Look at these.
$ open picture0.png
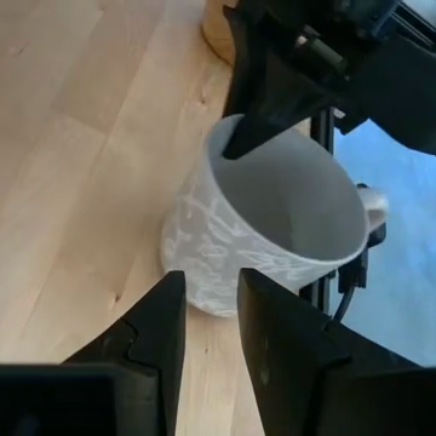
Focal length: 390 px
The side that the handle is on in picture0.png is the right.
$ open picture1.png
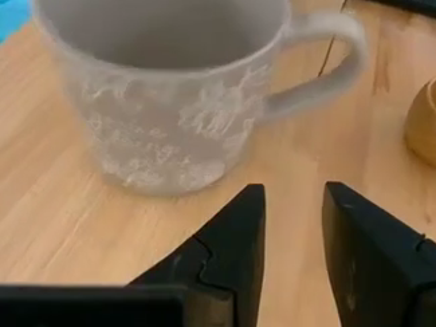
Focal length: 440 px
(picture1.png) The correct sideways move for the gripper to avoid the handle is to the left.
